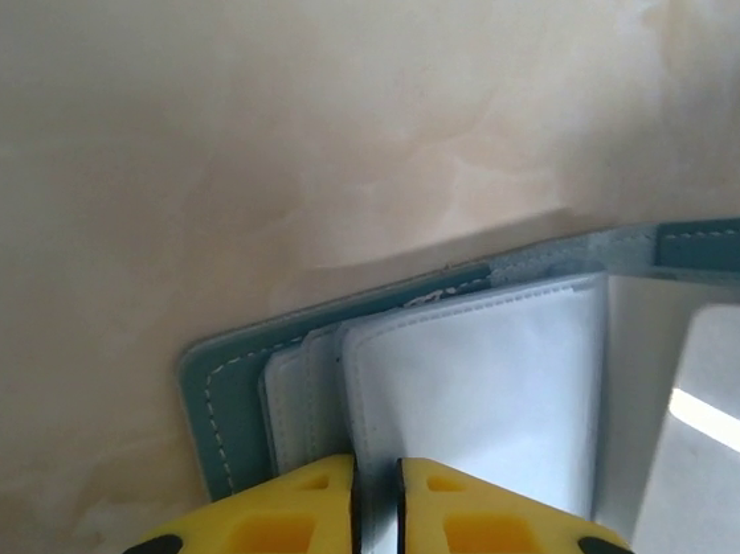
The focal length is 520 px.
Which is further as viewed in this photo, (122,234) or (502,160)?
(502,160)

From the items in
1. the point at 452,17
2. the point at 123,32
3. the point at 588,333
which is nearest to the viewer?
the point at 123,32

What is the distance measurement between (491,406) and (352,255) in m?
0.041

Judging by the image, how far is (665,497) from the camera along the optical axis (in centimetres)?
10.2

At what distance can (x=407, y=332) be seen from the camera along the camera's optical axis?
87 mm

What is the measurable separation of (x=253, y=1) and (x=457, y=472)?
74 mm

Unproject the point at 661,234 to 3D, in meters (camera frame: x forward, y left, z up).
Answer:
(0.121, -0.068, 0.010)

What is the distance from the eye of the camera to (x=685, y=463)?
98 millimetres

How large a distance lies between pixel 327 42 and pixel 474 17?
0.026 metres

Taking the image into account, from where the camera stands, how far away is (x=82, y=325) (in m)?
0.069

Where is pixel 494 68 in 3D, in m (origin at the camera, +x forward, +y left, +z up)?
(0.088, -0.021, 0.035)

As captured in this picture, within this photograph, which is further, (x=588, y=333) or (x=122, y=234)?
(x=588, y=333)

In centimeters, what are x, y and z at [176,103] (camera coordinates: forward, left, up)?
(6.6, 2.4, 2.2)

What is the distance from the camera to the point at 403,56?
0.079 metres

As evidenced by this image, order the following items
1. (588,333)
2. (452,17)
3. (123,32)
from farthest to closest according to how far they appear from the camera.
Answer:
(588,333) → (452,17) → (123,32)

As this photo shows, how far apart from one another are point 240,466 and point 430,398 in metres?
0.034

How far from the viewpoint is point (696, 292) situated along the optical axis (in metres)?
0.091

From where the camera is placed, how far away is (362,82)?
0.255 feet

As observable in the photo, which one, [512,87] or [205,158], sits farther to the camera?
[512,87]

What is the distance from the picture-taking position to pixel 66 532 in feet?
0.254

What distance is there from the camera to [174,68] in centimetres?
6.5

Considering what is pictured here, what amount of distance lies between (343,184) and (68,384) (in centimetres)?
4.8

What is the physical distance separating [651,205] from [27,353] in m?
0.127
